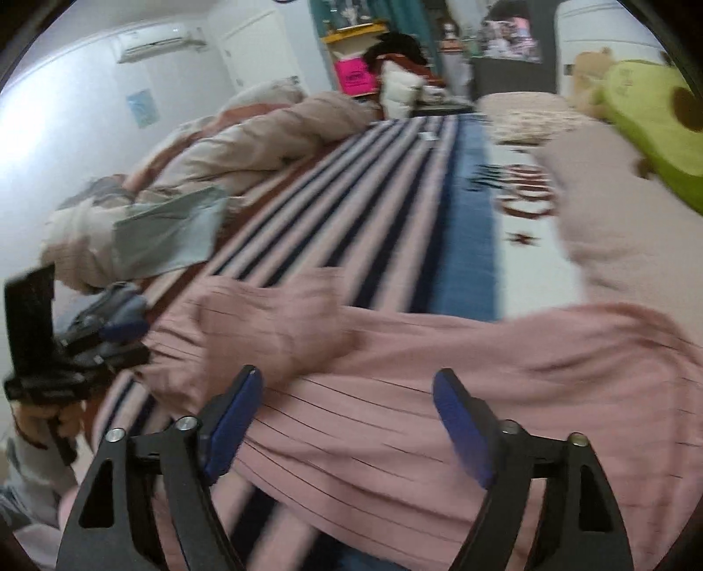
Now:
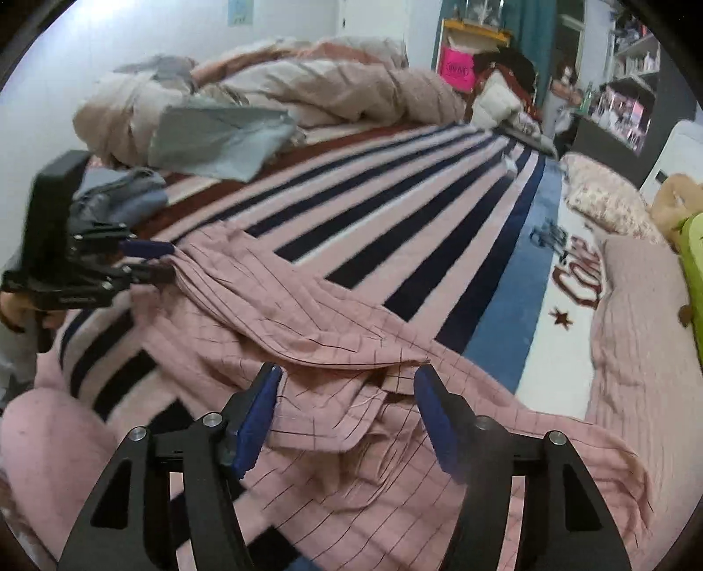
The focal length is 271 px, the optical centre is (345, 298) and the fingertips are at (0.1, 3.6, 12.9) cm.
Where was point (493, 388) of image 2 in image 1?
[473, 327]
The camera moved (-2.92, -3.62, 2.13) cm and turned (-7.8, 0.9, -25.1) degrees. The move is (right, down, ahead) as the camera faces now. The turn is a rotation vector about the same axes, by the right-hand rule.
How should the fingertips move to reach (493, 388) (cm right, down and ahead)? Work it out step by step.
Match in image 1: (473, 327)
Lens distortion: too large to triangulate
Depth by eye ≈ 18.9 cm
Right of the camera ≈ 12.1 cm
Down from the camera ≈ 7.4 cm
From the fingertips = (right, down, depth) − fingertips = (12.1, 7.4, 18.9) − (0.1, 3.6, 12.9) = (12.0, 3.8, 6.0) cm
Is that point where the fingertips would close? no
